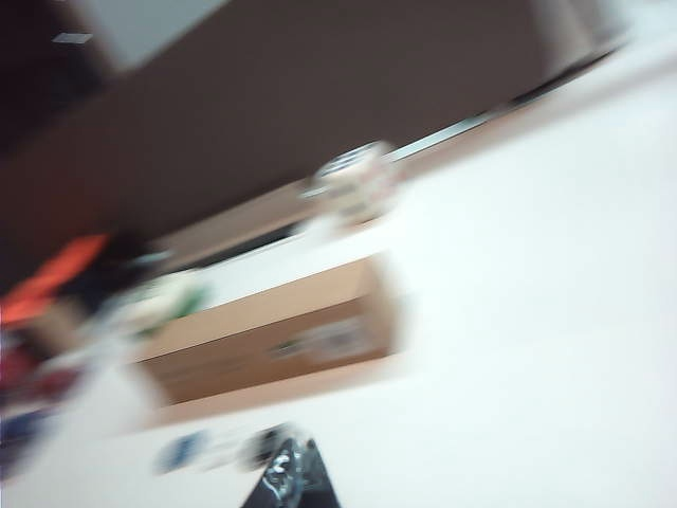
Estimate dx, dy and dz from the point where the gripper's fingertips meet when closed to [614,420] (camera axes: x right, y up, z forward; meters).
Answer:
(0.166, -0.061, 0.185)

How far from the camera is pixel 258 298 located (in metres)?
0.492

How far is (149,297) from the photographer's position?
2.256ft

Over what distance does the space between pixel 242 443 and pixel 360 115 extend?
20.87 inches

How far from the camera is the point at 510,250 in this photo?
456mm

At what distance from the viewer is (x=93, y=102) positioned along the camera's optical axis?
2.803 feet

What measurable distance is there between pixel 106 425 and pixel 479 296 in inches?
18.21

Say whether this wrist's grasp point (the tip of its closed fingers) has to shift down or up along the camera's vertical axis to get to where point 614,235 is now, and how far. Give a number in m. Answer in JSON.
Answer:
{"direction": "up", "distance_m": 0.051}

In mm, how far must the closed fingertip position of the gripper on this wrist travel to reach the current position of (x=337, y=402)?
325

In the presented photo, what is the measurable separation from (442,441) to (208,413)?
265 mm

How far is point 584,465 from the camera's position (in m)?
0.269

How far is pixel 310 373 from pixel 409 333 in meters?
0.104

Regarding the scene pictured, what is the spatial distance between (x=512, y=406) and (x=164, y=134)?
2.508 feet

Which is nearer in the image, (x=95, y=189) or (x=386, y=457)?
(x=386, y=457)

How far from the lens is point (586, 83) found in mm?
668

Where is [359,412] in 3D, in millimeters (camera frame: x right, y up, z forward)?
(12, -128, 387)

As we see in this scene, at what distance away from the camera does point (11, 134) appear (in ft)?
4.136

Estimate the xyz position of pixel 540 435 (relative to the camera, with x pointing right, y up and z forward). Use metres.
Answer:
(0.120, -0.112, 0.296)

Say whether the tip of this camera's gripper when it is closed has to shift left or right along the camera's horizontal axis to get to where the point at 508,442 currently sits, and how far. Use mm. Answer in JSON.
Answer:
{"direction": "right", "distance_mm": 111}

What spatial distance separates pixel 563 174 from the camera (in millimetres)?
516

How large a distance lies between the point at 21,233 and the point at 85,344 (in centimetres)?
45.4

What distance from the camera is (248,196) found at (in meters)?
0.912

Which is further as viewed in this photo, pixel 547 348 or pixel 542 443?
pixel 547 348

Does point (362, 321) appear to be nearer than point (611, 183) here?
Yes

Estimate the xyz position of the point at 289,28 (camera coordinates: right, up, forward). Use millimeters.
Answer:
(-81, 328, 707)

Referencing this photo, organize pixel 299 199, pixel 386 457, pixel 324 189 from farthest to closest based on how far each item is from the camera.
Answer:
1. pixel 299 199
2. pixel 324 189
3. pixel 386 457

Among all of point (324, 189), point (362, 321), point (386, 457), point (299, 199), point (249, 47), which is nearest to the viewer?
point (386, 457)
